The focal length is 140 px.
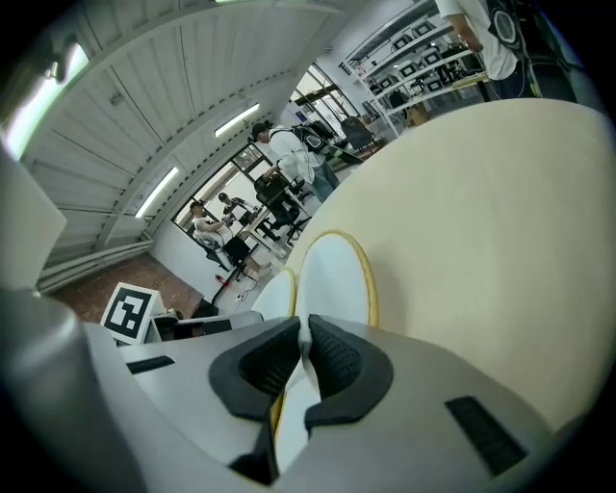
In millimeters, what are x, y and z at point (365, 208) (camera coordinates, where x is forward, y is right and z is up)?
(323, 147, 86)

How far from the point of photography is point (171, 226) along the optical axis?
11.035 ft

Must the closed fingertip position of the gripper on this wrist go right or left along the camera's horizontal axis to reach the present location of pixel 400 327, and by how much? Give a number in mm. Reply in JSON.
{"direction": "right", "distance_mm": 116}

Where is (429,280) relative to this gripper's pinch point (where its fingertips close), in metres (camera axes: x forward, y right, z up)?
(0.031, 0.156, 0.011)

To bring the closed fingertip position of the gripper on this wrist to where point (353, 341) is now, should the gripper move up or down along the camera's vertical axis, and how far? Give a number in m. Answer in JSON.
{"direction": "down", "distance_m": 0.022}

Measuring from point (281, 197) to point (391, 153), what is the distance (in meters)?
1.985

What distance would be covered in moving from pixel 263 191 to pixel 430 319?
7.303 ft

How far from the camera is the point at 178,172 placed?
272.1cm

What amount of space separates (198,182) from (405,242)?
5.026m

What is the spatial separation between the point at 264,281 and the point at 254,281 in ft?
1.329

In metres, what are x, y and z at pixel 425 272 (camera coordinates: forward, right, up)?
(0.145, 0.150, -0.035)

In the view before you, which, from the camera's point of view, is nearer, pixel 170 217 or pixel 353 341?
pixel 353 341

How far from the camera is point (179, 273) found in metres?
3.488

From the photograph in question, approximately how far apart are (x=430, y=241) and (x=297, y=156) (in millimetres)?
1605

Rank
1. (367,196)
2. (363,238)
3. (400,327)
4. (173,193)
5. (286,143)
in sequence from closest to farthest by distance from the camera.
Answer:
(400,327) → (363,238) → (367,196) → (286,143) → (173,193)

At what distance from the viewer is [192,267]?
11.939 ft

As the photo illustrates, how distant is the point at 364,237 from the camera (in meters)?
0.267

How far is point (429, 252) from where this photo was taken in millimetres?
155

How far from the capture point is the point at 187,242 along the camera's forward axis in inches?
140.70

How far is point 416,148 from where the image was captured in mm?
313

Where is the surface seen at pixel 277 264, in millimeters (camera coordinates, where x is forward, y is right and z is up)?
(2630, -471, -362)

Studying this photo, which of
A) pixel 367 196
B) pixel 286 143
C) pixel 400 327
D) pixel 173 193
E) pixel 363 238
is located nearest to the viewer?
pixel 400 327

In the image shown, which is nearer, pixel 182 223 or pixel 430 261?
pixel 430 261

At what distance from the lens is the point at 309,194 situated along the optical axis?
4246 mm

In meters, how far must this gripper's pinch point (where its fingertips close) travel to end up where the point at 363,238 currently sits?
0.213

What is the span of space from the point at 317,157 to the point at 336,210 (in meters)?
1.360
